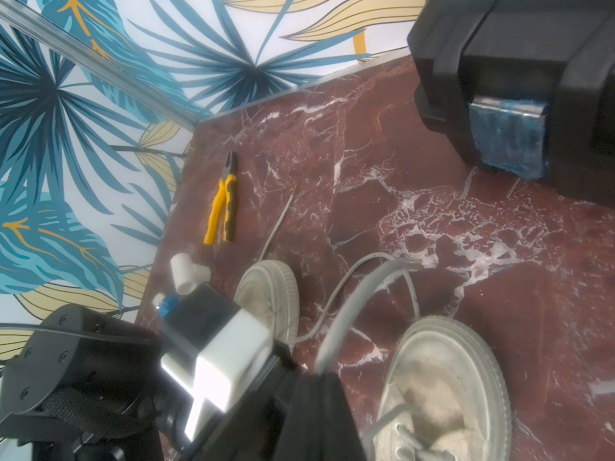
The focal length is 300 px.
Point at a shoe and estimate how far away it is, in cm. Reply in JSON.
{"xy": [446, 431], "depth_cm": 23.8}
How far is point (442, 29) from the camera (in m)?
0.187
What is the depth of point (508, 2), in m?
0.159
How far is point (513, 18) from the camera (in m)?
0.158
